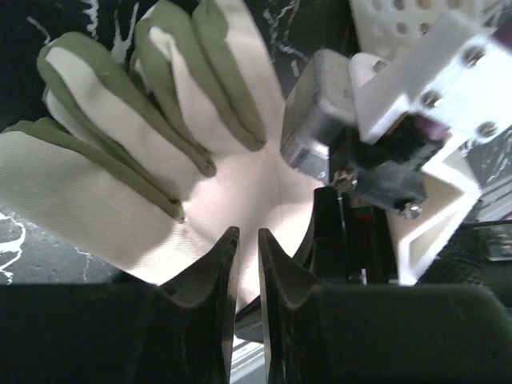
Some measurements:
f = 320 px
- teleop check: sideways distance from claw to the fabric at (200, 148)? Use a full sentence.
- The lateral shift required before the jaws line up with the fabric at (200, 148) is 2.4 cm to the left.
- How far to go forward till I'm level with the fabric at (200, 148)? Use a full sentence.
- The remaining forward travel before the fingers are even with the fabric at (200, 148) is 3.5 cm.
